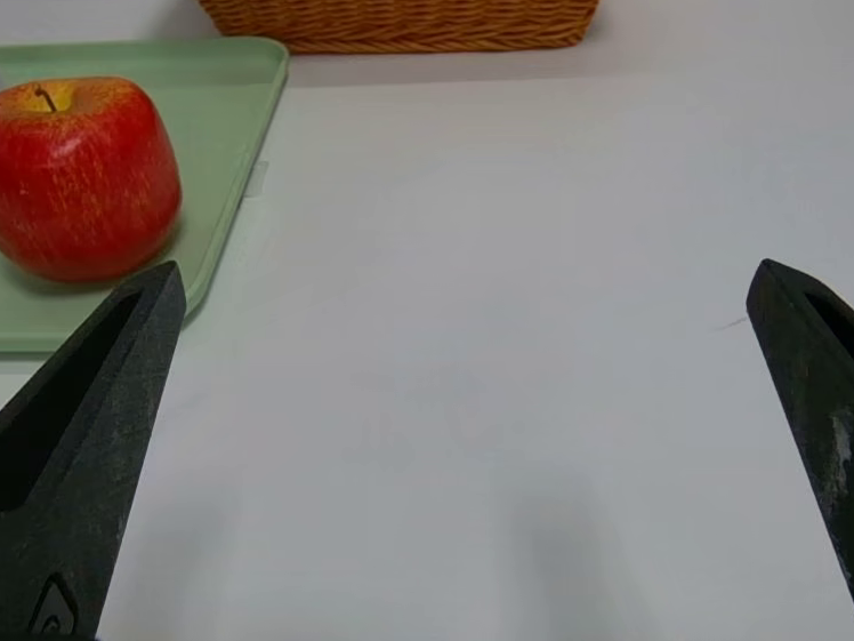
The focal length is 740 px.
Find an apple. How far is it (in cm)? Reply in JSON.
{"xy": [66, 159], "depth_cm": 24.8}
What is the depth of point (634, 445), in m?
0.229
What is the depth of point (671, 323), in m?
0.268
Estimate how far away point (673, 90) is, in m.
0.401
